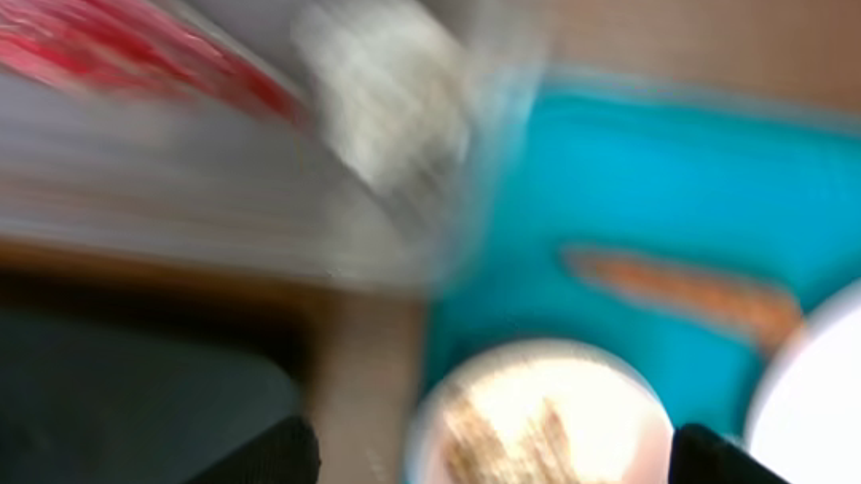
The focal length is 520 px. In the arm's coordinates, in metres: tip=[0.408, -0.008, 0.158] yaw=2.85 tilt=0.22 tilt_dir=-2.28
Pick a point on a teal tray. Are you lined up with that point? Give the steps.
Teal tray: pixel (798, 202)
Where the gripper would land: (465, 245)
Offset right in the picture ≈ 0.164 m
Offset up in the picture ≈ 0.021 m
Picture right, in the arm's axes = (cos(yaw), sin(yaw)) = (cos(2.85), sin(2.85)) = (-0.958, 0.287)
Picture up, in the arm's axes = (-sin(yaw), cos(yaw)) = (-0.287, -0.958)
Move = offset right * picture right + offset up * picture up = 0.164 * (-0.958, 0.287) + 0.021 * (-0.287, -0.958) = (-0.163, 0.027) m
Target = tip + move = (0.408, -0.008) + (-0.163, 0.027) = (0.245, 0.019) m
Distance to move = sqrt((-0.163)^2 + 0.027^2) = 0.165 m
Lined up (within 0.02 m)? 0.165 >= 0.02, so no
